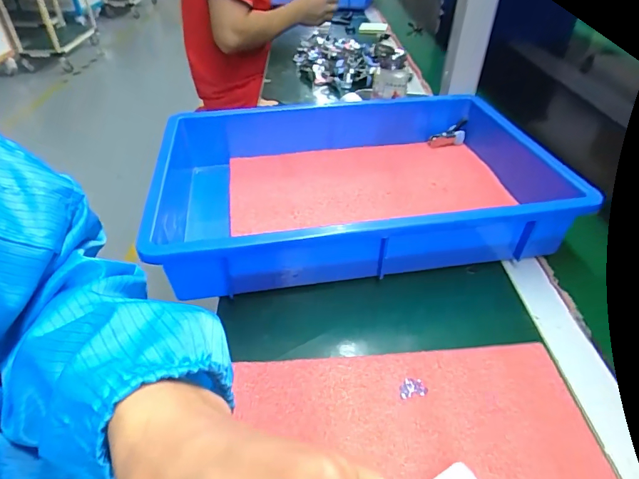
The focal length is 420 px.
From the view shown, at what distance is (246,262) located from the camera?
0.383 m

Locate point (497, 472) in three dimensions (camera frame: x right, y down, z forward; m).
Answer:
(0.120, 0.157, 0.285)

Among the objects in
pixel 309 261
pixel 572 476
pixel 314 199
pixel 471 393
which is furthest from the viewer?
pixel 314 199

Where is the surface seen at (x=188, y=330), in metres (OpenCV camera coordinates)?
(-0.067, 0.047, 0.217)

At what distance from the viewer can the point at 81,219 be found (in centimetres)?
28.8

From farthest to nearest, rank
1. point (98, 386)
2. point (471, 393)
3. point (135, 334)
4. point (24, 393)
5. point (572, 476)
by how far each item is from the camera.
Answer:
point (471, 393) → point (572, 476) → point (24, 393) → point (135, 334) → point (98, 386)

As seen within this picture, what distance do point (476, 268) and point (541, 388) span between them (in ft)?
0.489

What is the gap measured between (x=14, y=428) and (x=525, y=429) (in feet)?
1.105

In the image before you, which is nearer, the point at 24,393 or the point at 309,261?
the point at 24,393

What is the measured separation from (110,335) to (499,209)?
1.106ft

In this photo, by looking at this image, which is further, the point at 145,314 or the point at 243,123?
the point at 243,123

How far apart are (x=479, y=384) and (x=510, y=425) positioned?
0.036m

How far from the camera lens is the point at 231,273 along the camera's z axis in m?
0.390

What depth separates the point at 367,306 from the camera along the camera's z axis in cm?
43.1

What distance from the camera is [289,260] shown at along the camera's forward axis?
1.288 feet

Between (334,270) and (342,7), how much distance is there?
3.794 ft

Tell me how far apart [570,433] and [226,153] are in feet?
1.675

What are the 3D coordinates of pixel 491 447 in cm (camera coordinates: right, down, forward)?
(12.1, 14.7, 29.7)

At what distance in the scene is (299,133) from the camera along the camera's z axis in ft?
1.976

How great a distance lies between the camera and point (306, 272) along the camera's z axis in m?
0.411

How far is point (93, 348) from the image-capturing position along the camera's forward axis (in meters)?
0.203

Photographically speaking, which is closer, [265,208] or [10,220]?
[10,220]

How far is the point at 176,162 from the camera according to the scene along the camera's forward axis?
1.954ft
